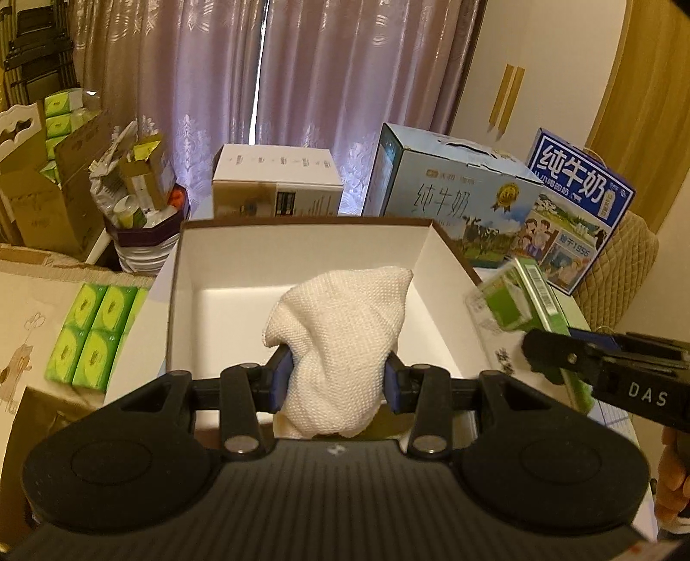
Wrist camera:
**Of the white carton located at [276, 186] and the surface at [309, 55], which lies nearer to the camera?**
The white carton located at [276, 186].

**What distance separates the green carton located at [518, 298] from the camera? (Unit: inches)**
7.2 in.

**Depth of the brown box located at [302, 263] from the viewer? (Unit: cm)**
43.5 cm.

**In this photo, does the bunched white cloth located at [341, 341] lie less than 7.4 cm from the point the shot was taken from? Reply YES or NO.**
NO.

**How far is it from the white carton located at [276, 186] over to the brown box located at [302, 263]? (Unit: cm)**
11.0 cm.

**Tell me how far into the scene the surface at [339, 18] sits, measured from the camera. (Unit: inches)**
38.3 in.

